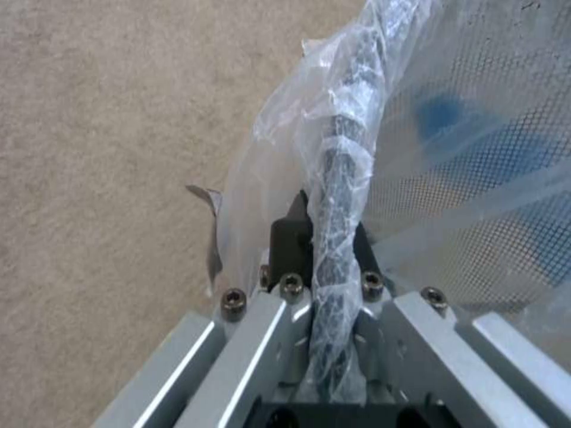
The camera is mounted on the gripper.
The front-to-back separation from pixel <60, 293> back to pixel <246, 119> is 12 cm.
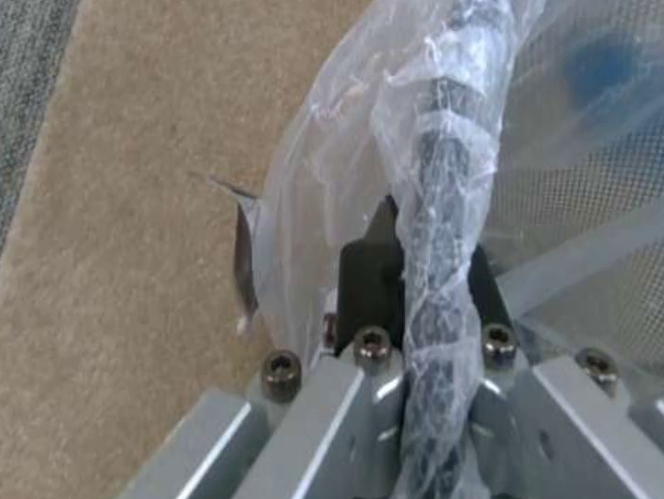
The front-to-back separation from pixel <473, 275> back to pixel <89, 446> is 25 cm.
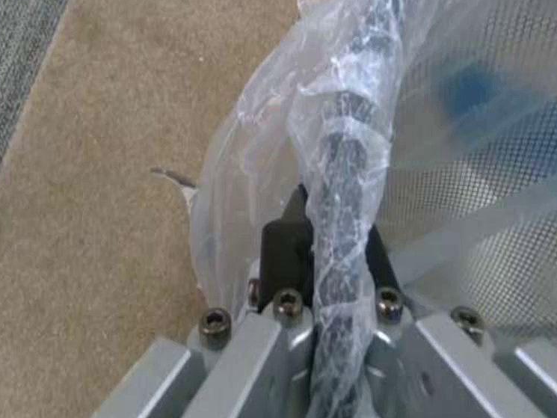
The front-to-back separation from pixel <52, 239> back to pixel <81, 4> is 7 cm.
